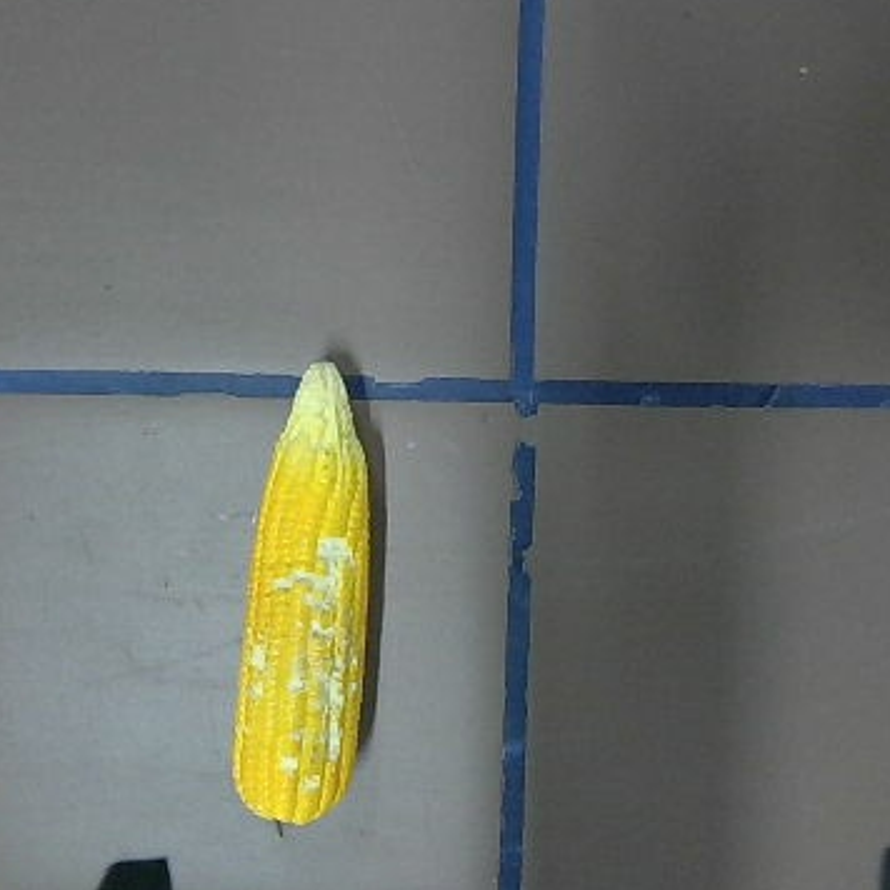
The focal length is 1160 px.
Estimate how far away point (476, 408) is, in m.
0.485
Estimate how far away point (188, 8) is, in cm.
46.4
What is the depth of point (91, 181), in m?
0.474
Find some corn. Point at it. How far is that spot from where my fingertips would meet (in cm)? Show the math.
Where the fingertips would meet: pixel (516, 882), depth ≈ 16.0 cm
Corn: pixel (301, 686), depth ≈ 45.2 cm
Ahead = object depth - fingertip depth = 45.2 - 16.0 = 29.2 cm
Right of the fingertips ≈ -6.1 cm
Down from the fingertips ≈ 2.8 cm
Straight-line distance = sqrt(ahead^2 + right^2 + down^2) = sqrt(29.2^2 + (-6.1)^2 + 2.8^2) = 30.0 cm
